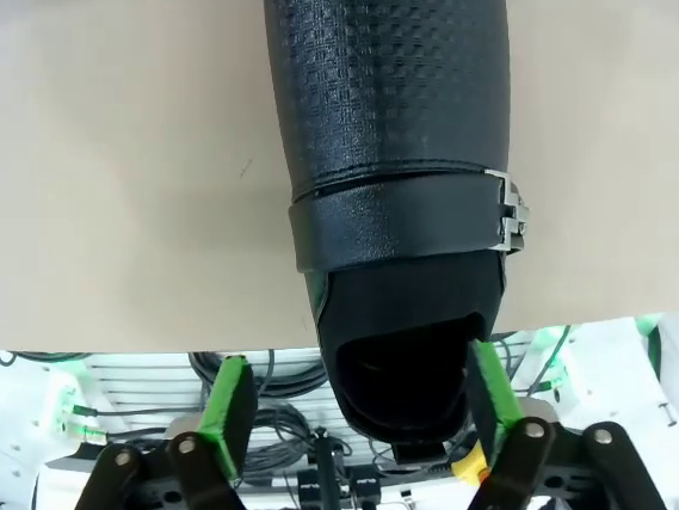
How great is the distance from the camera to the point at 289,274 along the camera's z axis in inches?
9.00

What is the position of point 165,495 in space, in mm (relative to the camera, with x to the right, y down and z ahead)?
(-43, 58, 89)

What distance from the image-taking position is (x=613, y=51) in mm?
151

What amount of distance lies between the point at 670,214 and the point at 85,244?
13.23 inches

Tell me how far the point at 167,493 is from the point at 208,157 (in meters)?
0.14

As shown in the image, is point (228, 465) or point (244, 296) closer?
point (228, 465)

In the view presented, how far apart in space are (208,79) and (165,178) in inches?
2.14

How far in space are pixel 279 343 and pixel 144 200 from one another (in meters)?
0.12

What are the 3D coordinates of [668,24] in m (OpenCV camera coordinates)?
(0.152, -0.109, 0.138)

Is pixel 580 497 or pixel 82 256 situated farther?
pixel 82 256

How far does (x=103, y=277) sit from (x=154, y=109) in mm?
114

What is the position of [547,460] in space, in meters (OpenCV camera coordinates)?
(0.049, 0.048, 0.086)

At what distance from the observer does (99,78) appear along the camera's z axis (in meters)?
0.17

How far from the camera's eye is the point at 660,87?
0.16 meters

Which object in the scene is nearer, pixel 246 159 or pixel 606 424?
pixel 606 424

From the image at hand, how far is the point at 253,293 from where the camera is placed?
0.780 feet

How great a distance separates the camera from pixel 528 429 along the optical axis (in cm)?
9.0

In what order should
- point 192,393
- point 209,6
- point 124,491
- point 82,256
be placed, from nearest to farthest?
1. point 124,491
2. point 209,6
3. point 82,256
4. point 192,393

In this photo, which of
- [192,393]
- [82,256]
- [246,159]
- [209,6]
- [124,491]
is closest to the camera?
[124,491]

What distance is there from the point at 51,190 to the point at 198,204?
3.48 inches

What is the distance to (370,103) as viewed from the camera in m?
0.12

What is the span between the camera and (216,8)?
151mm

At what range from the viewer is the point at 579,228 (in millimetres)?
207
